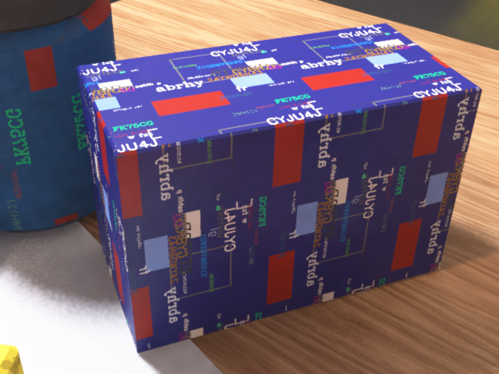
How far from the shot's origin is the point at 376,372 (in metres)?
0.231

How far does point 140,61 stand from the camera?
23.7 centimetres

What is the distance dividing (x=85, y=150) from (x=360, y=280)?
0.394 feet

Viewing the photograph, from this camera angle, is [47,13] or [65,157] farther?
[65,157]

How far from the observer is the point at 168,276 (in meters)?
0.219

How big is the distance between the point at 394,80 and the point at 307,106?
0.036 m

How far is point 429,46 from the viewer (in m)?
0.458

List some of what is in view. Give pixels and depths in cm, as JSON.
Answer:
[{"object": "box", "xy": [271, 174], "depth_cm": 21.2}]

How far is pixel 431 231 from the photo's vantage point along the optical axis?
25.7cm

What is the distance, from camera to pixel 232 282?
23.2 cm

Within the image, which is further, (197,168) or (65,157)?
(65,157)

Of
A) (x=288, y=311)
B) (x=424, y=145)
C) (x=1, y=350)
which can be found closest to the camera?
(x=1, y=350)

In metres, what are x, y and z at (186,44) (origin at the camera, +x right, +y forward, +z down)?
(-0.042, 0.452, -0.094)

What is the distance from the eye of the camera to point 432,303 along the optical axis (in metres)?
0.258

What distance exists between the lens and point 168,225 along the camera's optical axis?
0.208 metres

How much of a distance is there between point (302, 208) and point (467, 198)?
0.123 metres

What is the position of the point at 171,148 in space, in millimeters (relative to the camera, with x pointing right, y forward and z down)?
(-22, 193, -11)

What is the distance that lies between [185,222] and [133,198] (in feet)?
0.065
